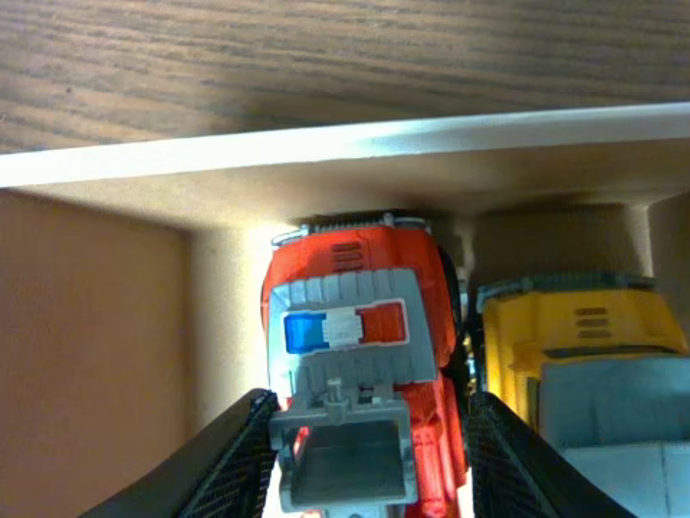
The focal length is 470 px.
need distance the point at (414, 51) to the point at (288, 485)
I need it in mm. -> 165 millimetres
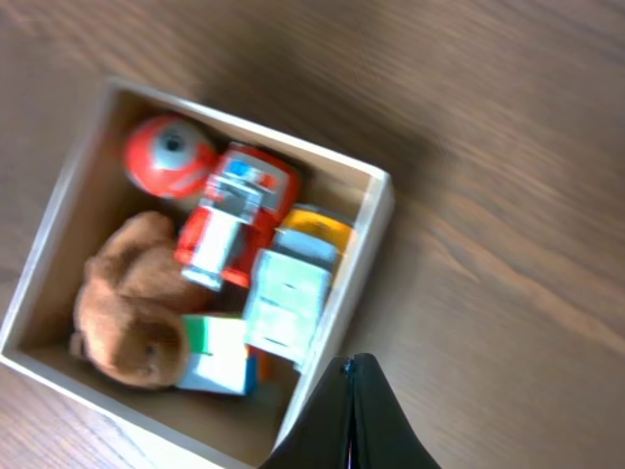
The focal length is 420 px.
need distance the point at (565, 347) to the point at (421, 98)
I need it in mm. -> 217 millimetres
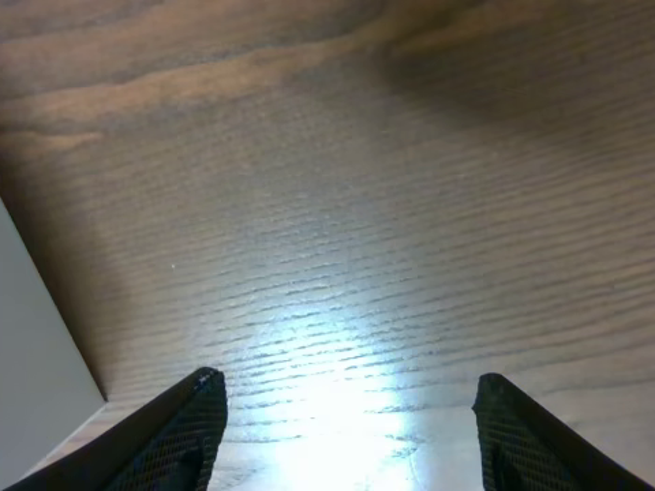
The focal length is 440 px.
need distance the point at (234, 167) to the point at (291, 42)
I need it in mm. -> 60 millimetres
